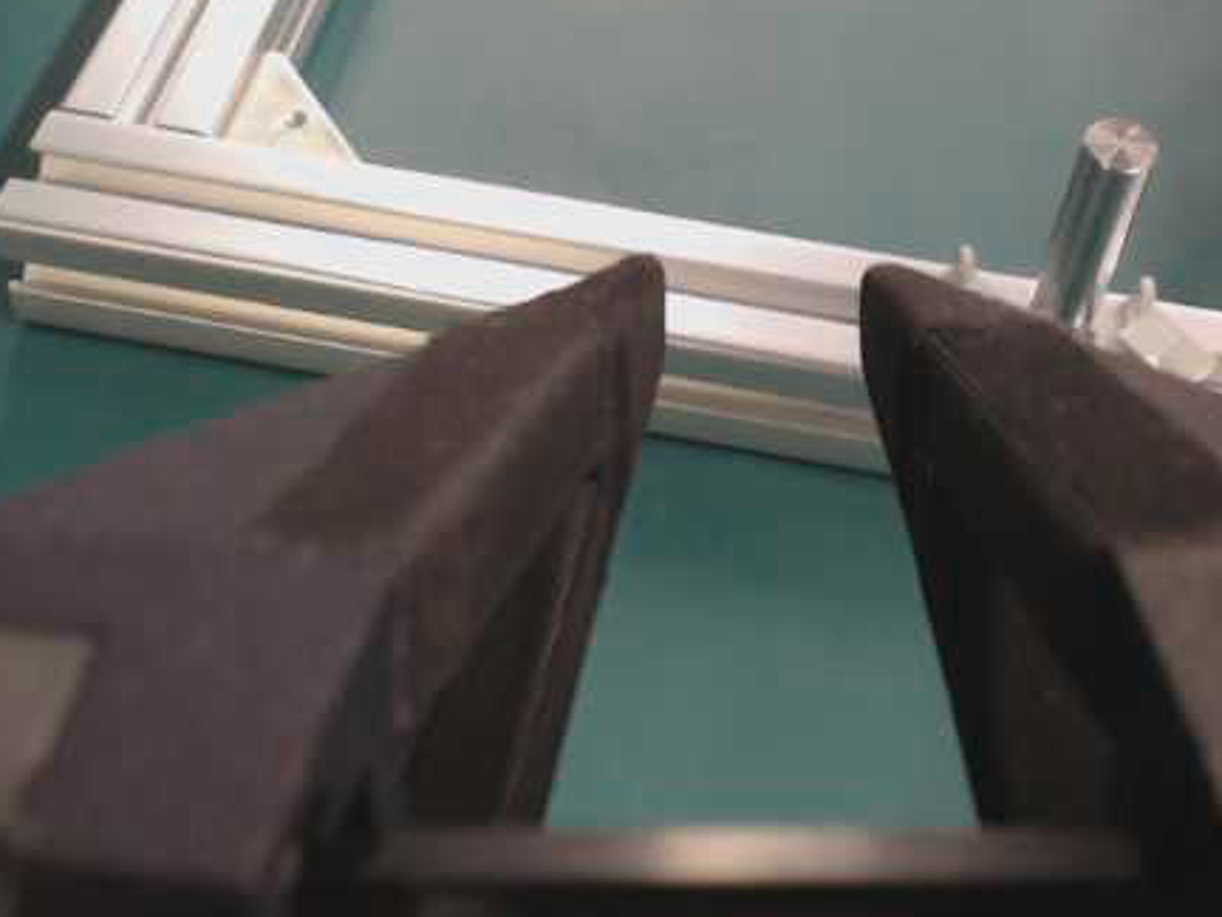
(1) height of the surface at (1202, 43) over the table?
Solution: 0.0 inches
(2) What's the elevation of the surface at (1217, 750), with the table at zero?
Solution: 9.1 inches
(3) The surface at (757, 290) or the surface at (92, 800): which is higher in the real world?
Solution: the surface at (92, 800)
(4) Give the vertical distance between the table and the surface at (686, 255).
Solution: 1.0 inches
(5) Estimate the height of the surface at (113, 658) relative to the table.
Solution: 9.0 inches
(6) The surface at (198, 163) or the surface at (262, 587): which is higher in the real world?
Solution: the surface at (262, 587)
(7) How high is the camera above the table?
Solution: 11.2 inches
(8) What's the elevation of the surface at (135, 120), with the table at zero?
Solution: 0.8 inches
